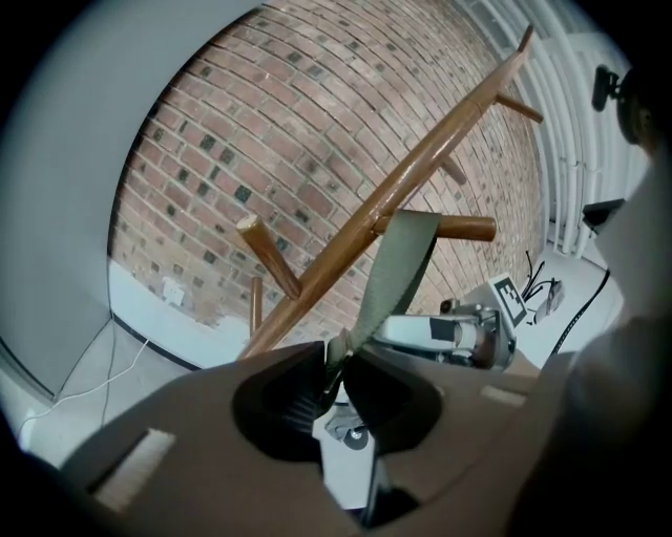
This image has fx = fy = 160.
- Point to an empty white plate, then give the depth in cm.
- not visible
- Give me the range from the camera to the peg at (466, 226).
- about 9.5 cm
